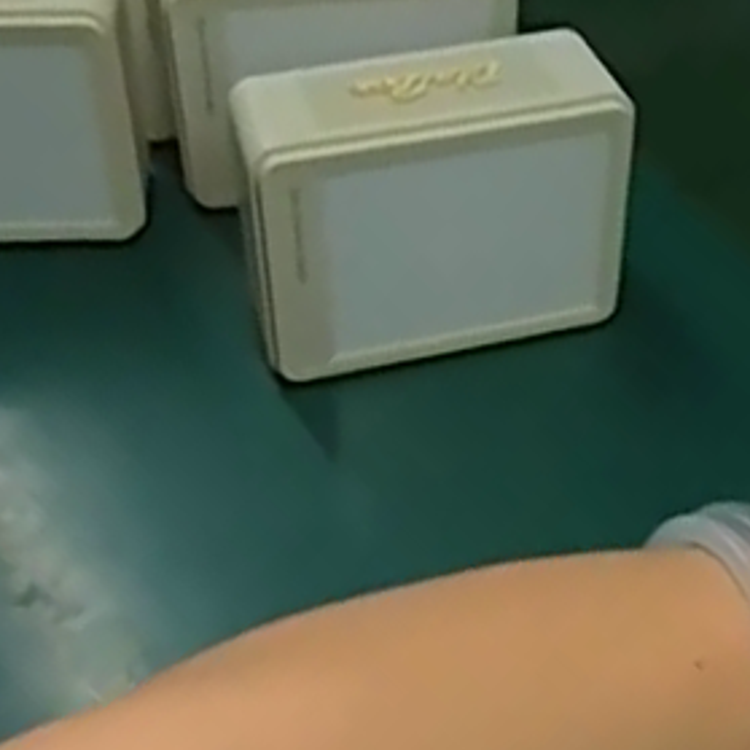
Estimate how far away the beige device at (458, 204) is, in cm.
57.9
